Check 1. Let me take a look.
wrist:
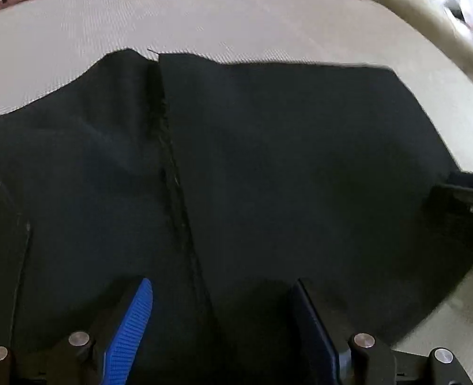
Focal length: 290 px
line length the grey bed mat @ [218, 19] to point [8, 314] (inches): 12.4
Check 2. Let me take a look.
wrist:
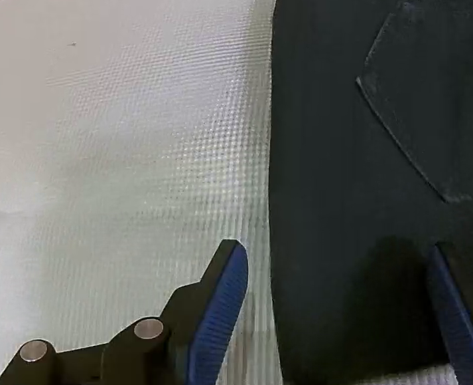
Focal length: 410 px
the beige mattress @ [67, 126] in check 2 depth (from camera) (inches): 9.6
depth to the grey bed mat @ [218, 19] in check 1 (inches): 10.9
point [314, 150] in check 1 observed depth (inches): 7.1
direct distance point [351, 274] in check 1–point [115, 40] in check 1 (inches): 10.4
